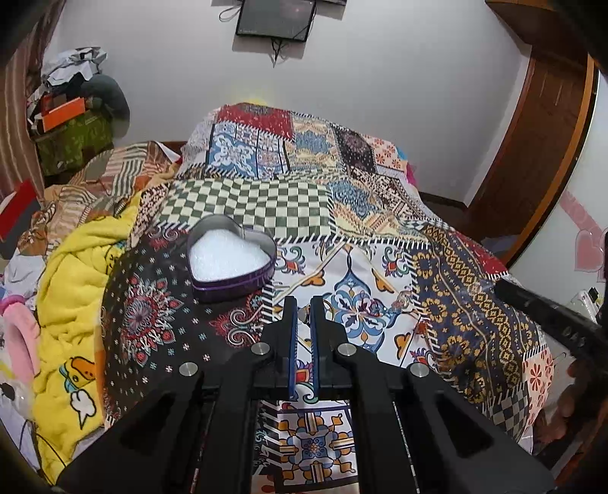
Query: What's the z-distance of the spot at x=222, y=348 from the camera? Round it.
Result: 18 centimeters.
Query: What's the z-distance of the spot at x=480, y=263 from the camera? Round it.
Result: 31 centimeters.
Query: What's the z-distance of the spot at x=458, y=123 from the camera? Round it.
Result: 140 centimeters.
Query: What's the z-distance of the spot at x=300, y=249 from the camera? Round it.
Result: 30 centimeters.
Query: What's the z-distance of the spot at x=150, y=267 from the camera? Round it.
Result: 22 centimeters.
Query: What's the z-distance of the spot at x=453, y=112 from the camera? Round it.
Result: 134 centimeters.
